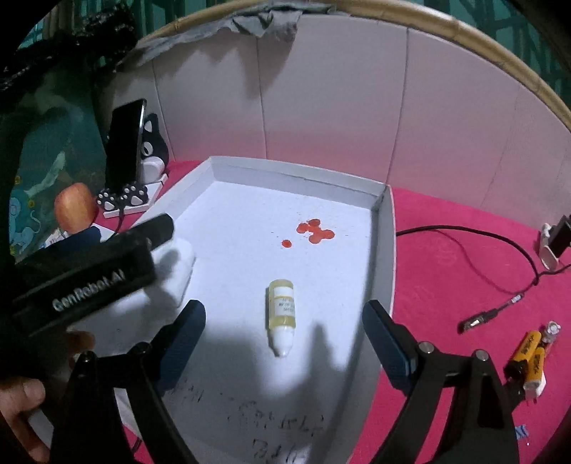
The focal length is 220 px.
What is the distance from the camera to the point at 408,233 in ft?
0.791

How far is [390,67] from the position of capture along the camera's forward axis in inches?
7.42

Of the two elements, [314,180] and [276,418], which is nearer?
[276,418]

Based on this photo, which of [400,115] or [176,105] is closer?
[400,115]

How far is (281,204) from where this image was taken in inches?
10.84

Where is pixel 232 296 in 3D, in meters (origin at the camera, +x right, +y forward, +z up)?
(-0.046, 0.190, -0.049)

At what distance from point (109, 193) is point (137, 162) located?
66 millimetres

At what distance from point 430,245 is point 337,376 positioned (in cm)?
19.1

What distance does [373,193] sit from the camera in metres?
0.249

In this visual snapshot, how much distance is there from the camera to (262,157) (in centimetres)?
34.2

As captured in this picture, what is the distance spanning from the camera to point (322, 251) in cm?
22.2

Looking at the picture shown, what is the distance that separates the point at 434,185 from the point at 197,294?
0.362 meters

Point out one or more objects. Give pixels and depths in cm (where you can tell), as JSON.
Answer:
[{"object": "white bottle", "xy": [178, 264], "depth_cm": 17.4}, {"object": "small yellowish dropper bottle", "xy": [281, 314], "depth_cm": 15.6}, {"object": "white tray", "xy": [387, 250], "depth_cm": 18.5}, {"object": "charger", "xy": [555, 243]}]

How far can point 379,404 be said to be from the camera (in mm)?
122

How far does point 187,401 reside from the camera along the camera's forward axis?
0.405 feet

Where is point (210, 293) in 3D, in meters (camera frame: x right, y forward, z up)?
(-0.068, 0.192, -0.049)

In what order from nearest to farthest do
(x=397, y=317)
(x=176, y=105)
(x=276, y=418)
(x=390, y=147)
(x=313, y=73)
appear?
1. (x=276, y=418)
2. (x=397, y=317)
3. (x=313, y=73)
4. (x=390, y=147)
5. (x=176, y=105)

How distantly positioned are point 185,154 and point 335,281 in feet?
1.171
